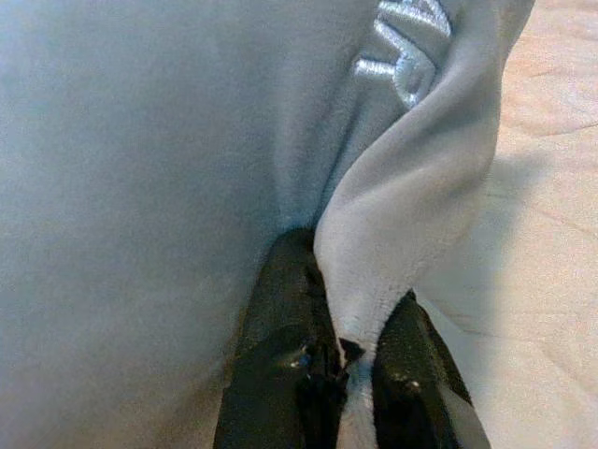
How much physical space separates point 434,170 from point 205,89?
51 mm

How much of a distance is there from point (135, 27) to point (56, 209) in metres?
0.039

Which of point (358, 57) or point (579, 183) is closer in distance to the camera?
point (358, 57)

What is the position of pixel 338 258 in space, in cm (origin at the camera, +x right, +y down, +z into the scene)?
(0.8, 0.7, 7.2)

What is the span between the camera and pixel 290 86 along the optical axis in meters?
0.086

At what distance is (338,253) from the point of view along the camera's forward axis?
7.3 centimetres

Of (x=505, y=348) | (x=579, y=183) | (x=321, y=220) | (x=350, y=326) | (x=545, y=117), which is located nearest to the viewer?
(x=350, y=326)

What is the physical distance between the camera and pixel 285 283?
0.221 ft

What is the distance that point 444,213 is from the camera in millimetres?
76

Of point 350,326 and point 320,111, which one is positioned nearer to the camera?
point 350,326

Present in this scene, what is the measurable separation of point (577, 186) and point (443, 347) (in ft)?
1.011

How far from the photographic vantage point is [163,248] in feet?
0.254

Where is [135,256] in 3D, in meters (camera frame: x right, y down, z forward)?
(-0.032, 0.007, 0.075)

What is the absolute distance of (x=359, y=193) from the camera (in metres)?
0.080

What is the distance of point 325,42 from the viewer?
86 mm

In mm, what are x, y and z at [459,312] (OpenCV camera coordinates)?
(110, 61, 259)

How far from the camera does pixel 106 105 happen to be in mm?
77

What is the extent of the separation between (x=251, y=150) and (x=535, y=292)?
242 mm

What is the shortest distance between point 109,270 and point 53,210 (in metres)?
0.015

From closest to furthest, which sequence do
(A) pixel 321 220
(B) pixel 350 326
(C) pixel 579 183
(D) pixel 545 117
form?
(B) pixel 350 326 < (A) pixel 321 220 < (C) pixel 579 183 < (D) pixel 545 117

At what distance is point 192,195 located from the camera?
7.9 centimetres
